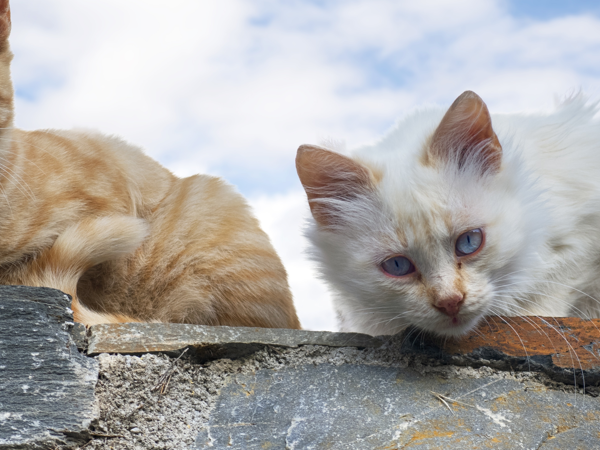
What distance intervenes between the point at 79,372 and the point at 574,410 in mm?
1158

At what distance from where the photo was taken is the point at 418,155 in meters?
2.61

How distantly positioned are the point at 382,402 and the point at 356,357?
0.16m

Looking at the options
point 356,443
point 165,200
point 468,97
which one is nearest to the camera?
point 356,443

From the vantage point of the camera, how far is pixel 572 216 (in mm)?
2640

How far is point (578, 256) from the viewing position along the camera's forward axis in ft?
8.76

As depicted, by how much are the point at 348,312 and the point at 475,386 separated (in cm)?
80

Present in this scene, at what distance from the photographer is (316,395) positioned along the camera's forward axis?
2092 millimetres

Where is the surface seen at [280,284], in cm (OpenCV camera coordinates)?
(-6, 19, 284)

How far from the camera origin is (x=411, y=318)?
229 centimetres

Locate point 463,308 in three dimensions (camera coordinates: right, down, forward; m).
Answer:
(0.41, 0.21, 2.25)

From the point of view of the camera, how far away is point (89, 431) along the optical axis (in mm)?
1960

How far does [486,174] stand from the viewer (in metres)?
2.52

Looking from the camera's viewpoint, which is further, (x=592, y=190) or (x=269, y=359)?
(x=592, y=190)

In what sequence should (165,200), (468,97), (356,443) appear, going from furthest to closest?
(165,200)
(468,97)
(356,443)

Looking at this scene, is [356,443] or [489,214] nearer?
[356,443]

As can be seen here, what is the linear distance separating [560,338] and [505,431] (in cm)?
32

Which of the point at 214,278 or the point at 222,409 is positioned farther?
the point at 214,278

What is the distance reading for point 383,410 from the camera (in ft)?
6.78

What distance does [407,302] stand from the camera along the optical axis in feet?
7.64

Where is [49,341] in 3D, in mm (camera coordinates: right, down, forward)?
(-576, 268, 2049)

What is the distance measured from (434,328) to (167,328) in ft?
2.18

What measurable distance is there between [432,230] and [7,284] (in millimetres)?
1231
